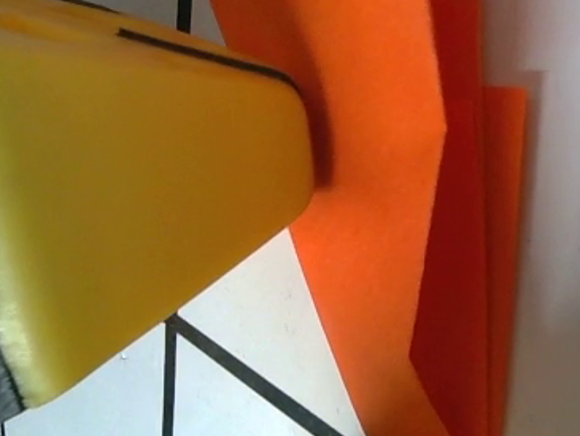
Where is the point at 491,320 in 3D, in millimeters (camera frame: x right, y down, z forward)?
(24, 12, 72)

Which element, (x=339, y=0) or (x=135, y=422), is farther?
(x=135, y=422)

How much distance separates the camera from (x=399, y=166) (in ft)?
0.247

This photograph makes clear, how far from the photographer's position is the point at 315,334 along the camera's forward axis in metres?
0.097

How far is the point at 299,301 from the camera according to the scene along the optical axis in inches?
3.89

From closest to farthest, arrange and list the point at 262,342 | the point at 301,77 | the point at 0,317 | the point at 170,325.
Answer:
1. the point at 0,317
2. the point at 301,77
3. the point at 262,342
4. the point at 170,325

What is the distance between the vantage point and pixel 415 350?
0.079m

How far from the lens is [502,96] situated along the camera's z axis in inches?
2.62

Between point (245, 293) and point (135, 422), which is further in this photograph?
point (135, 422)

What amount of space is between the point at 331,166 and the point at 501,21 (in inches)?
1.09

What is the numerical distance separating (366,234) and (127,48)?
0.118 ft

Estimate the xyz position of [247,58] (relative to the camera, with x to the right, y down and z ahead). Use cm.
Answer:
(-0.6, -2.1, 8.5)

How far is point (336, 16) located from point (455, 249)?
0.103ft

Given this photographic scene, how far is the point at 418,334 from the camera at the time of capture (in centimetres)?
7.9

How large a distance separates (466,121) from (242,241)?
0.028m

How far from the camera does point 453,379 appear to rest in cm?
7.6

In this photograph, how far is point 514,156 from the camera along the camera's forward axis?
0.067 m

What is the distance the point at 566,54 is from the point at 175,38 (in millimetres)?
45

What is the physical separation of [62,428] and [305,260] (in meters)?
0.128

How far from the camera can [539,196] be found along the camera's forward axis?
0.067m

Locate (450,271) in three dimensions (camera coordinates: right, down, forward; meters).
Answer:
(0.019, 0.006, 0.073)

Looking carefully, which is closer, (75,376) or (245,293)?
(75,376)

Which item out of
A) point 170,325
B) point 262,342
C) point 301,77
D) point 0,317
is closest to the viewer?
point 0,317
